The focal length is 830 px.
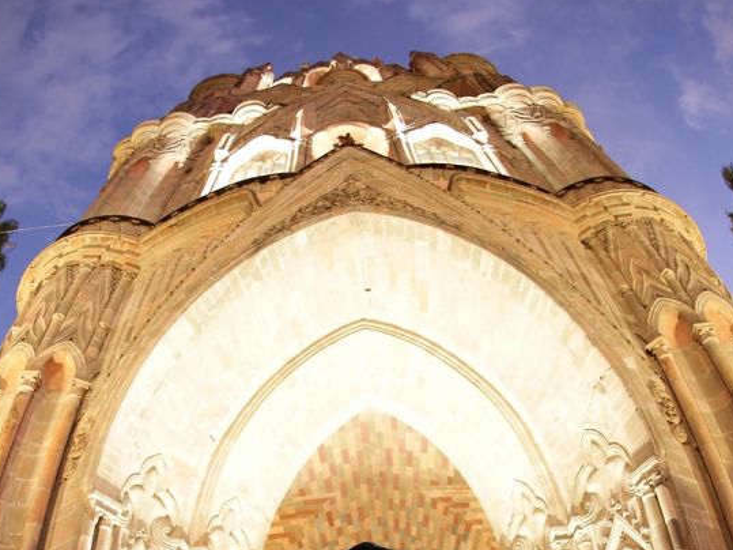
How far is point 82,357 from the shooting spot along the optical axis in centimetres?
1120

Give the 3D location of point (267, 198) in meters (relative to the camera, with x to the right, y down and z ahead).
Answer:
(-1.67, -1.29, 13.94)

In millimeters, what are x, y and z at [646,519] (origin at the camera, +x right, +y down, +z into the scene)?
(3132, 2730, 9389)

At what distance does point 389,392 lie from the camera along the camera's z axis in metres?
14.2

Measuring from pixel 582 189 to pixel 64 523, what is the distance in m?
9.48

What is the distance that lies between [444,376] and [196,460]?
4.09m

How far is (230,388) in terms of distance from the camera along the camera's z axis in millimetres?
12737

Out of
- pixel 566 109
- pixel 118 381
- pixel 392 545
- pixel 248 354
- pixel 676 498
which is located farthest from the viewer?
pixel 566 109

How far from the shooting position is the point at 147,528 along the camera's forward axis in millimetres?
10802

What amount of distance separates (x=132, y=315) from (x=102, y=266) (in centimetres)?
141

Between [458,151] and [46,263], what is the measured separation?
28.3 ft

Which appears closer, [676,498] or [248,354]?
[676,498]

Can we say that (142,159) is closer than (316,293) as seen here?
No

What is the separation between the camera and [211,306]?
12.2 meters

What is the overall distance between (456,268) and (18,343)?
6.34 meters

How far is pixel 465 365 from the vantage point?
1307 centimetres

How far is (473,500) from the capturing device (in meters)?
16.7

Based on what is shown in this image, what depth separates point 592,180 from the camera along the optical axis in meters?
14.3

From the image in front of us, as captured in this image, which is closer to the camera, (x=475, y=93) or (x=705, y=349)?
(x=705, y=349)

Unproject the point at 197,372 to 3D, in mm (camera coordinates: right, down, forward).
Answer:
(-2498, 1440, 12281)

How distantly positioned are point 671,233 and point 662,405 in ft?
12.8

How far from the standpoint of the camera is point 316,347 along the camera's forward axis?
13.5m

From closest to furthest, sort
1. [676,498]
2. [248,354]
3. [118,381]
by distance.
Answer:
[676,498], [118,381], [248,354]
